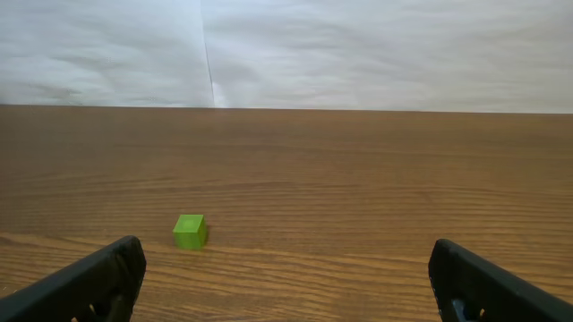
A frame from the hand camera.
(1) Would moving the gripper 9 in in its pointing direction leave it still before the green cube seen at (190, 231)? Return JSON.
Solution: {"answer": false}
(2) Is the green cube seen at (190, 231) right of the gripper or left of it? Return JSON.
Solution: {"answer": "left"}
